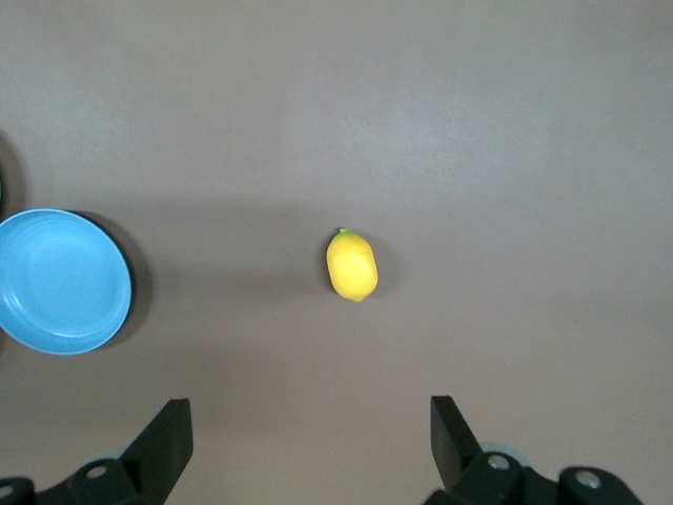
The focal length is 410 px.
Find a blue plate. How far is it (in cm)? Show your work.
Location: (64, 270)
Edge pixels: (65, 211), (65, 354)
Span in pixels = 354 − 211 = 143 px
Actual span ≈ 19.4 cm
Distance = focal length × actual span ÷ span in pixels = 410 × 19.4 ÷ 143 = 55.6 cm
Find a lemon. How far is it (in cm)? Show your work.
Location: (351, 265)
Edge pixels: (342, 228), (360, 299)
Span in pixels = √((360 − 342)² + (299 − 228)²) = 73 px
Actual span ≈ 9.2 cm
Distance = focal length × actual span ÷ span in pixels = 410 × 9.2 ÷ 73 = 51.7 cm
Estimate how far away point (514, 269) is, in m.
0.545
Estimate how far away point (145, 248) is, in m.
0.545
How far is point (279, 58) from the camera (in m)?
0.498
